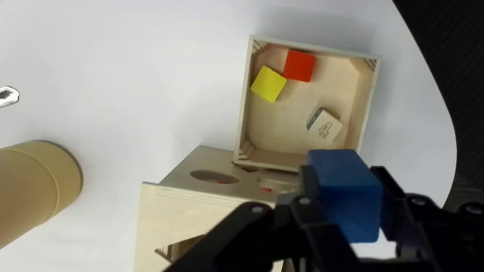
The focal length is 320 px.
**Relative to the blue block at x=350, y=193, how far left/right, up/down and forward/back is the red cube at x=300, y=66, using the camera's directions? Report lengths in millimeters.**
left 10 millimeters, up 110 millimeters, forward 205 millimeters

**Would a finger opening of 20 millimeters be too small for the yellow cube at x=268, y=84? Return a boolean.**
true

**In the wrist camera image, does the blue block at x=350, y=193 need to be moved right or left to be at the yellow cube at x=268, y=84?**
left

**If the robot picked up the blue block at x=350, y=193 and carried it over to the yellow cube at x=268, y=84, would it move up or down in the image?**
up

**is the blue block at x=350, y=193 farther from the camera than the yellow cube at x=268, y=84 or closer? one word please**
closer

